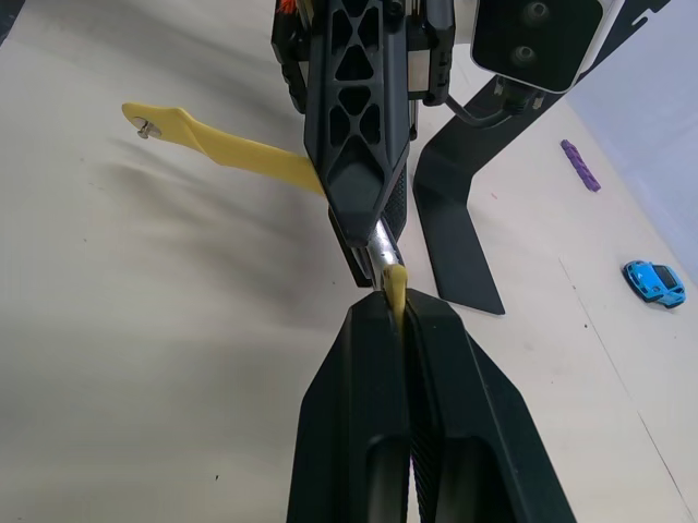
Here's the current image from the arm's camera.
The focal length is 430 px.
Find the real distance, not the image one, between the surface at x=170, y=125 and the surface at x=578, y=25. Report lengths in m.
roughly 0.145 metres
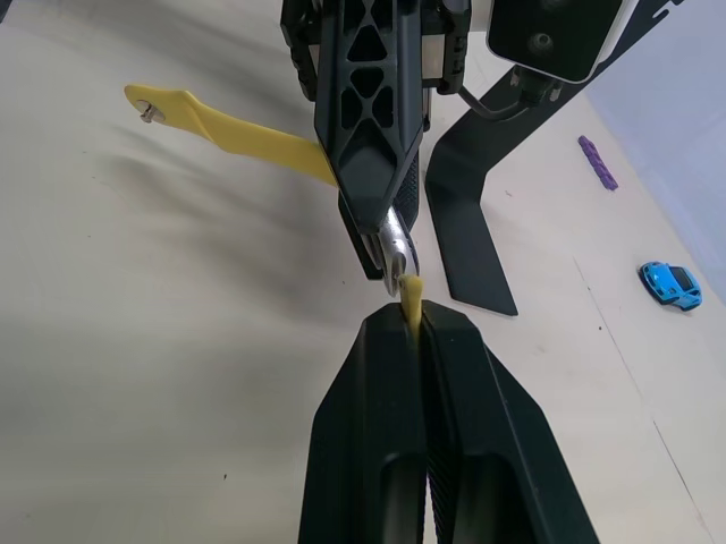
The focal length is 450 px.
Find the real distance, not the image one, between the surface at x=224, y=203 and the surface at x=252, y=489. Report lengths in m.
roughly 0.116 metres
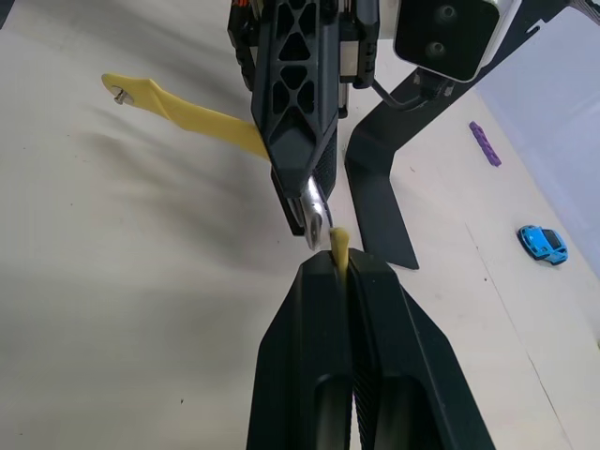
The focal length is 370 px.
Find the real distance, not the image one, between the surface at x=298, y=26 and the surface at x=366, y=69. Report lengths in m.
roughly 0.049 metres
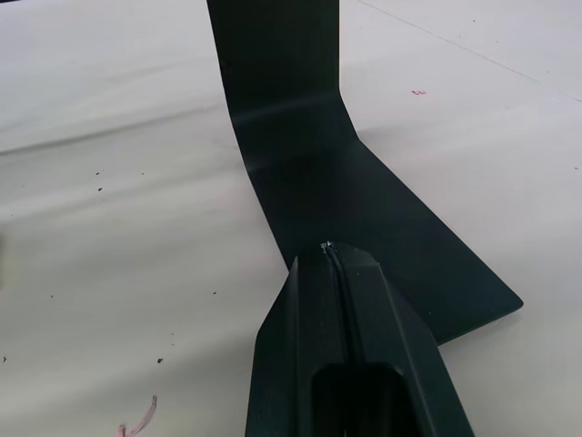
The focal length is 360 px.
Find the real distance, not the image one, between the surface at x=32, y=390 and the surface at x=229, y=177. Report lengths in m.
roughly 0.094 metres
